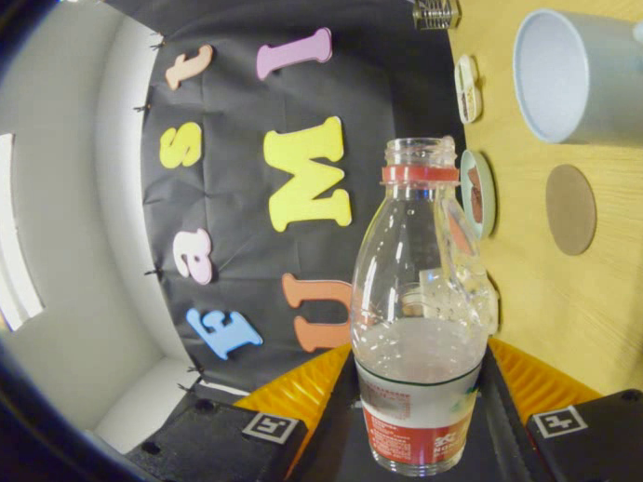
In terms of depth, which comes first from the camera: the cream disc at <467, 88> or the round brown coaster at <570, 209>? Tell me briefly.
The round brown coaster, by the look of it.

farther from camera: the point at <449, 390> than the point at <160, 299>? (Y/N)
N

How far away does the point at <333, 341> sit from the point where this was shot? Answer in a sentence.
It's roughly 103.5 centimeters from the lens.

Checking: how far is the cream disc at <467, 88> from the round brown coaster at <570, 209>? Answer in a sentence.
That's roughly 39.3 centimeters.

